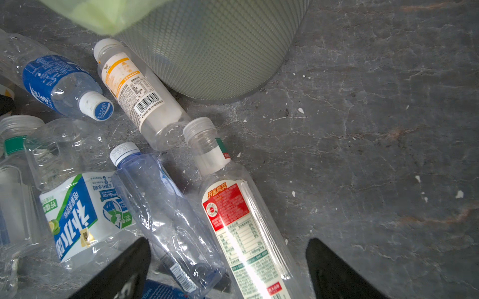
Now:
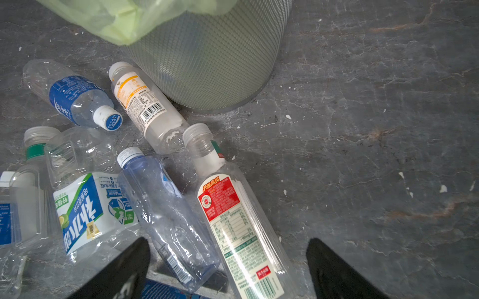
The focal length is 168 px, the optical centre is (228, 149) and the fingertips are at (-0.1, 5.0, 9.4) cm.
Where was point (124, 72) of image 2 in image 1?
[112, 53]
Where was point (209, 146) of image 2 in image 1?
[212, 142]
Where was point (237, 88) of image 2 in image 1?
[244, 77]
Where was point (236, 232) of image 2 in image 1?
[245, 245]
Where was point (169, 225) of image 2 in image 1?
[170, 228]
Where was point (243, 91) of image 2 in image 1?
[251, 80]
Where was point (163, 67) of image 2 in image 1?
[159, 53]
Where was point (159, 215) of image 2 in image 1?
[159, 222]
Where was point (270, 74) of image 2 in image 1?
[283, 59]
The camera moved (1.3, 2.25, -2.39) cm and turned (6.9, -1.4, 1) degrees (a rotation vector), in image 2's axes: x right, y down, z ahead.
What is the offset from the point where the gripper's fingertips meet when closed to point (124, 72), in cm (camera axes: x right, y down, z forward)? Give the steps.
In image 1: (112, 53)
Lens distortion: small
Without the rotation = (112, 53) rotated by (-6.9, 1.4, -1) degrees = (123, 81)
Parallax in y = 81 - 72 = 9 px, too small to triangulate
Estimated depth ≈ 23.8 cm
Right of the camera ≈ -14.7 cm
Down from the camera ≈ -10.2 cm
Offset = (right, down, depth) - fingertips = (-14.7, -10.2, 23.8) - (-0.1, 5.0, 9.4) = (-14.6, -15.2, 14.4) cm
Would closing now pinch that exact spot? no
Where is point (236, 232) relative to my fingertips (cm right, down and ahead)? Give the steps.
In image 1: (245, 245)
Lens distortion: small
Without the rotation = (245, 245) rotated by (-6.9, 1.4, -1) degrees = (253, 274)
Parallax in y = 274 - 232 = 42 px
Pixels from centre = 274 - 149 = 125 px
Depth = (focal length × move down - pixels from centre × move ahead) / parallax = (168 × 2.25 - 125 × (-2.39)) / 42 = (378 - (-298.75)) / 42 = 676.75 / 42 = 16.1 cm
Right of the camera ≈ 0.8 cm
Down from the camera ≈ 7.4 cm
Offset = (right, down, depth) - fingertips = (0.8, 7.4, 16.1) - (-0.1, 5.0, 9.4) = (0.9, 2.4, 6.7) cm
Would closing now pinch that exact spot? no
